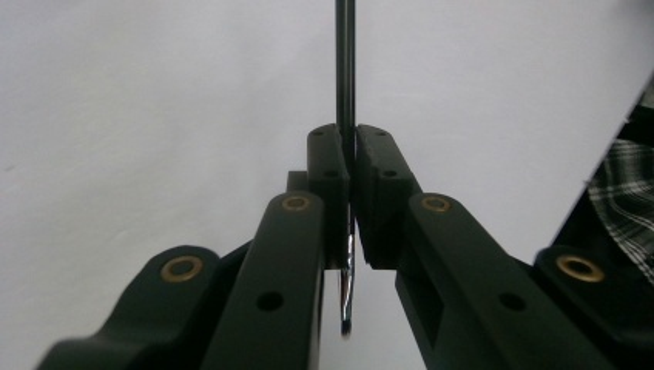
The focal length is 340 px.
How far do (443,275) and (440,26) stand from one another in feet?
0.60

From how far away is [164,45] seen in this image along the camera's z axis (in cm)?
14.6

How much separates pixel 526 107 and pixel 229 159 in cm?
18.9

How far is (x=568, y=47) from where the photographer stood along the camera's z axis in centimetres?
23.6

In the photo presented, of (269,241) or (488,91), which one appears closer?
(269,241)

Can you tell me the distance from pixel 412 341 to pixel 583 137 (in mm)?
187

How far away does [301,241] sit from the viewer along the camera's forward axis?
0.215 ft

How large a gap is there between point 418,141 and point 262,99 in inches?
3.40

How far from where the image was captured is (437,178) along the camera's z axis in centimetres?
18.6

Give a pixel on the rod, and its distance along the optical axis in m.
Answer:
[344,70], 0.093 m

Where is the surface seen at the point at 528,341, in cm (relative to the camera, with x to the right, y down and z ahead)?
(2.8, 2.2, 4.6)

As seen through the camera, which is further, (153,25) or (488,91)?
(488,91)

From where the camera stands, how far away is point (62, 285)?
125 millimetres

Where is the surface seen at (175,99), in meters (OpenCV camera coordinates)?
(-0.066, -0.038, 0.145)

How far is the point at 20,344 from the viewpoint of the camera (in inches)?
4.69

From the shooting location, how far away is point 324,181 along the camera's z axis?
8.3 cm

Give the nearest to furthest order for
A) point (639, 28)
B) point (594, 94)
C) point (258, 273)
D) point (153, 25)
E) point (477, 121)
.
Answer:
point (258, 273)
point (153, 25)
point (477, 121)
point (594, 94)
point (639, 28)

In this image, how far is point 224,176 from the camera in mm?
149
